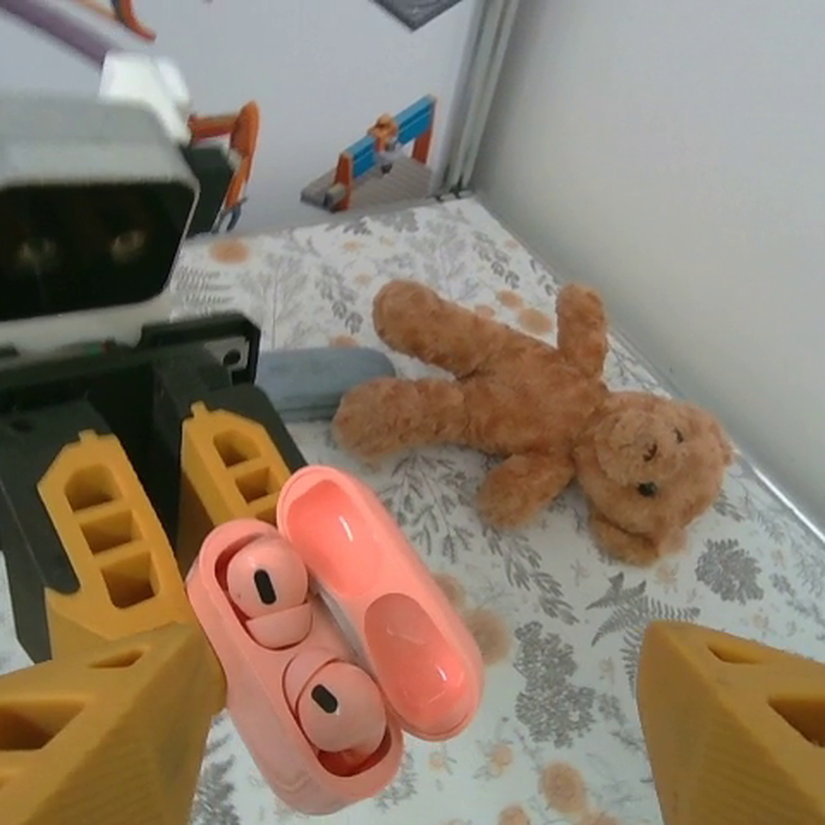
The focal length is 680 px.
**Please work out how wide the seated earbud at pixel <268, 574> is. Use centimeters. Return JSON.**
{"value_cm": 1.4}

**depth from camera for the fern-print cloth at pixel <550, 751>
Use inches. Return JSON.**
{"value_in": 17.2}

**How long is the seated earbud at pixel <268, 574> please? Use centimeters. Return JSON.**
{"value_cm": 2.2}

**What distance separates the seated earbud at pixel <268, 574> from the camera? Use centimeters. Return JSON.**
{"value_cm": 13.0}

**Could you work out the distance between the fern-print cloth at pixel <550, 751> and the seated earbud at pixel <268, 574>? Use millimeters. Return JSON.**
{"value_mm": 379}

